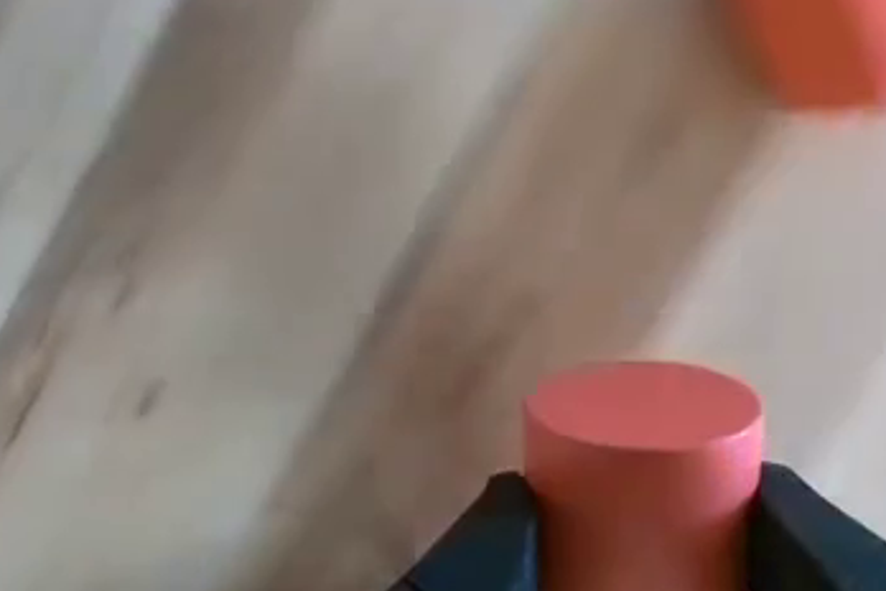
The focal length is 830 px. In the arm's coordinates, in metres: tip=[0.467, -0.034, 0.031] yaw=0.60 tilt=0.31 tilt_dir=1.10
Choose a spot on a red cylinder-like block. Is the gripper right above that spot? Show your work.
Red cylinder-like block: pixel (642, 426)
Spot straight below the gripper: (630, 507)
Gap right in the image ≈ -0.005 m
Gap up in the image ≈ 0.017 m
Image right, in the arm's axes = (cos(yaw), sin(yaw)) = (cos(0.60), sin(0.60)) = (0.825, 0.565)
Image up, in the arm's axes = (-sin(yaw), cos(yaw)) = (-0.565, 0.825)
Move = gap right * image right + gap up * image up = -0.005 * (0.825, 0.565) + 0.017 * (-0.565, 0.825) = (-0.014, 0.011) m
Target = tip + move = (0.467, -0.034) + (-0.014, 0.011) = (0.453, -0.023) m
Length of the move = sqrt((-0.014)^2 + 0.011^2) = 0.018 m
Lined up (within 0.02 m)? 0.018 < 0.02, so yes
